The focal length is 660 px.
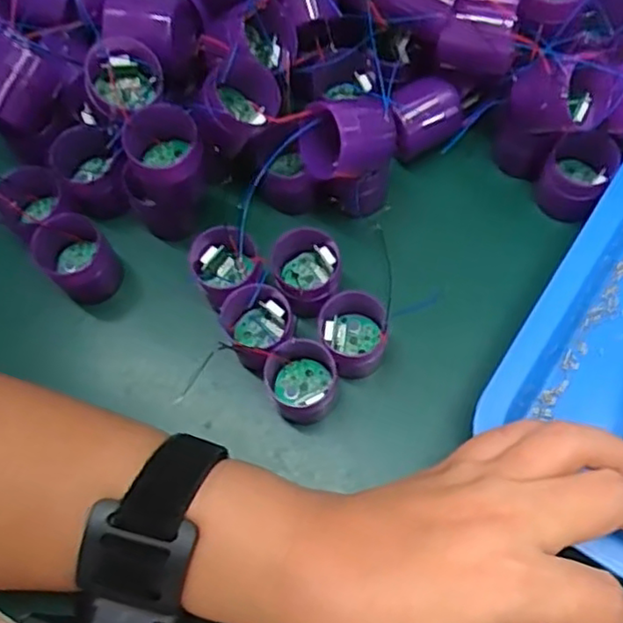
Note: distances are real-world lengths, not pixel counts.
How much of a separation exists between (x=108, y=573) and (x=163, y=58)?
0.675 feet

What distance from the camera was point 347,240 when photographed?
0.331 metres

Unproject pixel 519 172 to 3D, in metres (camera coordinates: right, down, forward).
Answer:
(0.100, -0.063, 0.325)

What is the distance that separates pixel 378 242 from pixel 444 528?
163 mm

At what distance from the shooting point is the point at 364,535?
21.0 centimetres

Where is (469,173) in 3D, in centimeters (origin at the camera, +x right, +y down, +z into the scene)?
(7.8, -6.4, 33.4)

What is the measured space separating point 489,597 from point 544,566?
0.065ft

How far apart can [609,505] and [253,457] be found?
0.144 m

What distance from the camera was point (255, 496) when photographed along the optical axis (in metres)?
0.225

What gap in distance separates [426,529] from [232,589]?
0.219 feet

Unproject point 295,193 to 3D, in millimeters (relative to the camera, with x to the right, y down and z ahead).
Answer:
(-6, -51, 318)

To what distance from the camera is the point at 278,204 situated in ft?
1.074

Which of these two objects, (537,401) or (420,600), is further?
(537,401)

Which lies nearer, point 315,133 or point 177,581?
point 177,581

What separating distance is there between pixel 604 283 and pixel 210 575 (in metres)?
0.213

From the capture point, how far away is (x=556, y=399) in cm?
28.1

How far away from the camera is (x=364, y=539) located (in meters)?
0.209

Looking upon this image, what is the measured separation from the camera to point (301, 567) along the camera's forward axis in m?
0.208

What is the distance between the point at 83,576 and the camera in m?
0.212

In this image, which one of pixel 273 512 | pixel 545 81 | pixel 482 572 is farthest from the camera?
pixel 545 81

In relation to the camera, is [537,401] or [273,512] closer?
[273,512]

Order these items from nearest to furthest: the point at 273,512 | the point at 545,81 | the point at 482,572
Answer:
1. the point at 482,572
2. the point at 273,512
3. the point at 545,81

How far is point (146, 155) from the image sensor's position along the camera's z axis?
0.975 feet
